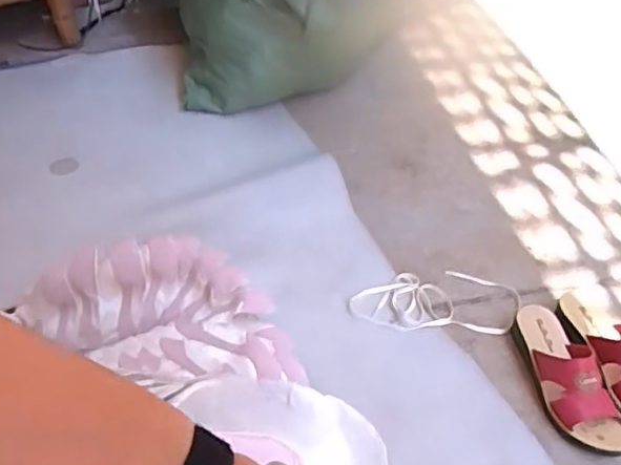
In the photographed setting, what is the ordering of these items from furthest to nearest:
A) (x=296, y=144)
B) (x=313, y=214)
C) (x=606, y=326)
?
(x=296, y=144)
(x=313, y=214)
(x=606, y=326)

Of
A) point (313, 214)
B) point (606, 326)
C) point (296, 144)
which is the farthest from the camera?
point (296, 144)

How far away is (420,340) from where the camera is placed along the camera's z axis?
92.7cm

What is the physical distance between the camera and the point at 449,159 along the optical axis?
1.237 m

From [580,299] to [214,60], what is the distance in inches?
29.64

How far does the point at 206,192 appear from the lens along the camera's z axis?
1.107 m

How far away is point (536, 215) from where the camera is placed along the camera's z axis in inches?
44.52

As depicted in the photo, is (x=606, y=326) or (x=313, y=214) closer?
(x=606, y=326)

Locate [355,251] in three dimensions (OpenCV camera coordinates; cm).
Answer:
(7.1, 3.0, 101.0)

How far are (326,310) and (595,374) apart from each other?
1.235 feet

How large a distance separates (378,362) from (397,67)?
2.089 ft

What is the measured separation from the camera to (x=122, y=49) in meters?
1.406

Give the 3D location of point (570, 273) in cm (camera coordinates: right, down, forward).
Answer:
(41.9, 6.6, 103.7)

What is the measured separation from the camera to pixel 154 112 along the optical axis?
1260mm

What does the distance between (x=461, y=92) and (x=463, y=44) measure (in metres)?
0.149

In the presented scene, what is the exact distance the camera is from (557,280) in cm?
102.6

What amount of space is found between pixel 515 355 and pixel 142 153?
2.373 ft

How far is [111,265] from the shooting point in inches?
29.60

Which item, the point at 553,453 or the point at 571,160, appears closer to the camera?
the point at 553,453

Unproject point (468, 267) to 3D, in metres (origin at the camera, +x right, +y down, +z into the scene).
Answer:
(0.254, 0.056, 1.037)

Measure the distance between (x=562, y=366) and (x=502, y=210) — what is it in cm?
38.4

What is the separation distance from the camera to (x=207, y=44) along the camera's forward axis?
1.180 metres

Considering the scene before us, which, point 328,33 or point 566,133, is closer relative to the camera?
point 328,33
